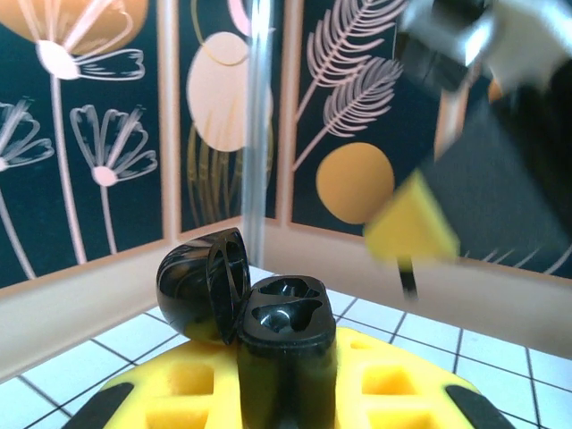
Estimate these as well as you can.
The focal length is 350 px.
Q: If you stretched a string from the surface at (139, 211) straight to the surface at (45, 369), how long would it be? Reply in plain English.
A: approx 276 mm
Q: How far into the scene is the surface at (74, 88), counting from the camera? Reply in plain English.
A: 499 mm from the camera.
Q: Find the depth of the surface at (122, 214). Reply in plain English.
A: 603 mm from the camera.
